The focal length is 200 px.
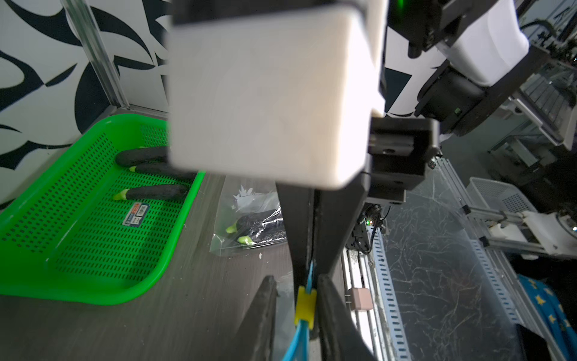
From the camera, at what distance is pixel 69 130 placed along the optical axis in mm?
523

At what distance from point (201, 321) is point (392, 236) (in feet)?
1.71

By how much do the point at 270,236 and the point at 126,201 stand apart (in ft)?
1.11

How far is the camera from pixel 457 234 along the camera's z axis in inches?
26.07

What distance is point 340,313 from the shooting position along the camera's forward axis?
0.231ft

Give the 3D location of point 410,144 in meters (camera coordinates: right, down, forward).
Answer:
(0.054, -0.013, 0.094)

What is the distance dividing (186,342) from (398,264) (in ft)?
1.69

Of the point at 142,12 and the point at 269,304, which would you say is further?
the point at 142,12

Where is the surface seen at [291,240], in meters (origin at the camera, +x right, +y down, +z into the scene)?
(-0.001, 0.031, 0.101)

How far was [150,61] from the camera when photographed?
587 mm

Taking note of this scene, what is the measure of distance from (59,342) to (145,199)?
250 millimetres

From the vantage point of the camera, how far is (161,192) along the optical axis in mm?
461

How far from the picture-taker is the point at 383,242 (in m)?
0.58

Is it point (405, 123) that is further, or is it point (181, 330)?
point (181, 330)

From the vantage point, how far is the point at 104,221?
0.43 meters

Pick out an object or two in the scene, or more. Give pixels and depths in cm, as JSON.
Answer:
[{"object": "yellow slider", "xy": [305, 307], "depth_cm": 9.3}]

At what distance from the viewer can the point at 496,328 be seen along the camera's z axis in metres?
0.51

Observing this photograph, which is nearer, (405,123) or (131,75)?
(405,123)
